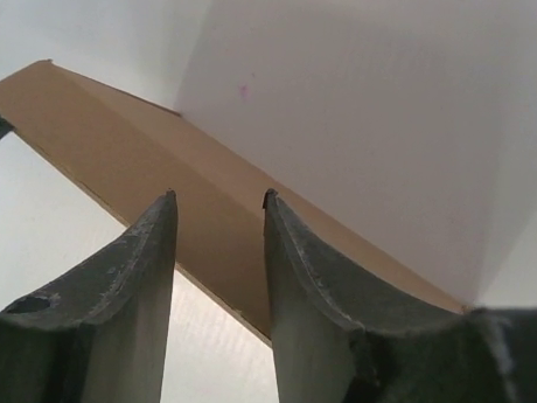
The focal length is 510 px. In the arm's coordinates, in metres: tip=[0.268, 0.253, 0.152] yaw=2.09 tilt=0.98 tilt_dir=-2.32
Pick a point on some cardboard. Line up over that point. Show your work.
Cardboard: at (119, 143)
Going straight down, the gripper lands at: (328, 184)
Gap right in the image ≈ -0.050 m
Gap up in the image ≈ 0.021 m
Image right, in the arm's axes = (cos(yaw), sin(yaw)) = (cos(2.09), sin(2.09)) = (-0.496, 0.868)
Image up, in the arm's axes = (-sin(yaw), cos(yaw)) = (-0.868, -0.496)
Move = gap right · image right + gap up · image up = -0.050 · (-0.496, 0.868) + 0.021 · (-0.868, -0.496) = (0.007, -0.054) m
New position = tip + move = (0.268, 0.253) + (0.007, -0.054) = (0.275, 0.199) m
Distance to move = √(0.007² + (-0.054)²) = 0.054 m
Lined up to begin with (within 0.02 m)? 0.054 ≥ 0.02, so no
